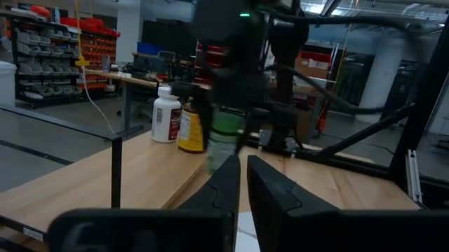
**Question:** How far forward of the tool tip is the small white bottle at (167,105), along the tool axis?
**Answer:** Looks like 417 mm.

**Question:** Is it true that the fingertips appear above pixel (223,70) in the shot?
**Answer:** No.

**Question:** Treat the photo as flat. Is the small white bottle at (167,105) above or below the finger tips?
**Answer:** The small white bottle at (167,105) appears above the finger tips in the photo.

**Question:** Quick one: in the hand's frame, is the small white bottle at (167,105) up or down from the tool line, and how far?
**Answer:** Go 74 mm down.

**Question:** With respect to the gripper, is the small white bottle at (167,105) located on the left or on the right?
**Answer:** My answer: left.

